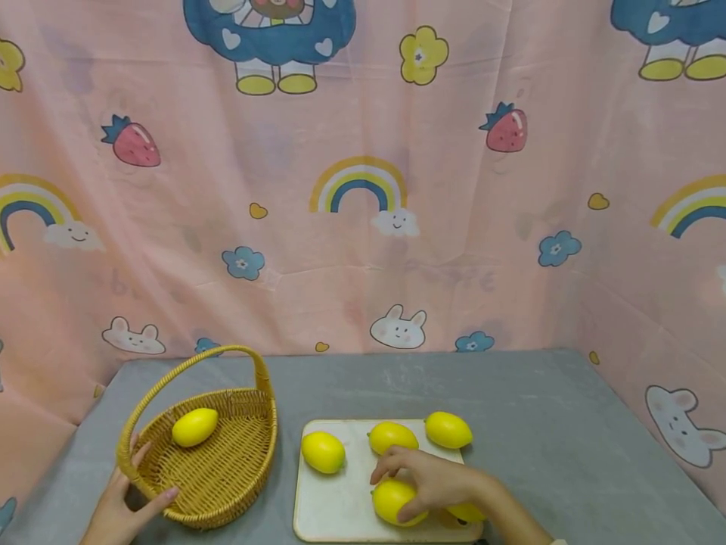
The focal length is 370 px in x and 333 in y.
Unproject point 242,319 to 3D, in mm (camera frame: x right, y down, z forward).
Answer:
(-253, 110, 747)

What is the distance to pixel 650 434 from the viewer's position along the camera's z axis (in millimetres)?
652

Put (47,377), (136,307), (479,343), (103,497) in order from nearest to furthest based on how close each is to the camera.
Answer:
(103,497)
(47,377)
(136,307)
(479,343)

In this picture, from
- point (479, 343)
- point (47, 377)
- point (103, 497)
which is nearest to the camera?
point (103, 497)

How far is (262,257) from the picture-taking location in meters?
0.68

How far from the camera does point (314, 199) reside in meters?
0.66

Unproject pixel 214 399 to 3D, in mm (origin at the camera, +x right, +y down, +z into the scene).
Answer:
(-264, 250, 632)

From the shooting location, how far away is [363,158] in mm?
637

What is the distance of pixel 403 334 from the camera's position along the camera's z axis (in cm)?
80.6

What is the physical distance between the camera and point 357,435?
0.62 m

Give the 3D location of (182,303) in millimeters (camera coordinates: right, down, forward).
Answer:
(-360, 69, 704)

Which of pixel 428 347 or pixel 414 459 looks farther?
pixel 428 347

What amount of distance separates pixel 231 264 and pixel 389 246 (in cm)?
31.0

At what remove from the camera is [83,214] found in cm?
59.4

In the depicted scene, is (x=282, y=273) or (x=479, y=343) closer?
(x=282, y=273)

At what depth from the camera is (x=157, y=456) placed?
572 millimetres

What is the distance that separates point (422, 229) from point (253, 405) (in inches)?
18.87

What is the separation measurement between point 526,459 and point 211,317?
630 millimetres

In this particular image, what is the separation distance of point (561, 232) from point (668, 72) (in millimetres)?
290

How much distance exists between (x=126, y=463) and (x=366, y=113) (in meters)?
0.64

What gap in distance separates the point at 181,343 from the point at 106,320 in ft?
0.52

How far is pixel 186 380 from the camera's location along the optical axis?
0.73 meters
